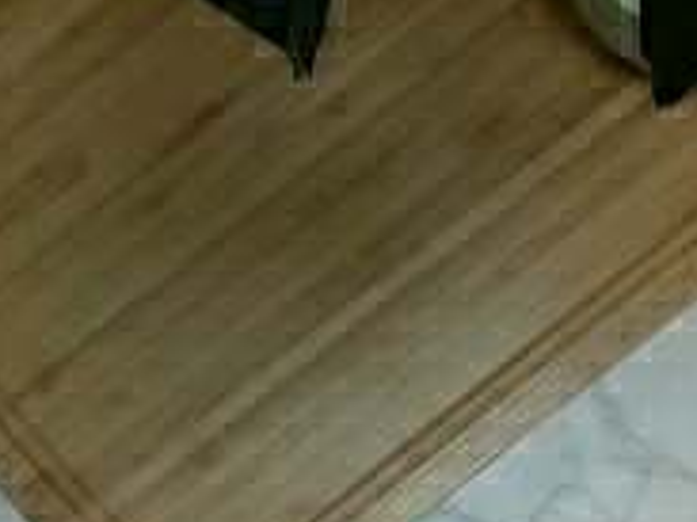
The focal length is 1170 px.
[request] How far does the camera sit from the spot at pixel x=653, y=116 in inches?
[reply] 17.5 inches.
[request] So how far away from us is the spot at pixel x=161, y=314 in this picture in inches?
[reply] 17.3 inches.
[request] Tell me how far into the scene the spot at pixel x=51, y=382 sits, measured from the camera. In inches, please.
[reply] 17.1 inches.
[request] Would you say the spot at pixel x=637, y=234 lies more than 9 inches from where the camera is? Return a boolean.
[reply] True
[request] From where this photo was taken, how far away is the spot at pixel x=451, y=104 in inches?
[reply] 17.7 inches.
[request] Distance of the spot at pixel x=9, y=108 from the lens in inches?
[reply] 17.8 inches.
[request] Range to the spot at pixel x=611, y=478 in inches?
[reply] 17.3 inches.
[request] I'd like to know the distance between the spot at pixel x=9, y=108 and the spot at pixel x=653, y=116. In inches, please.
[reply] 9.6 inches.
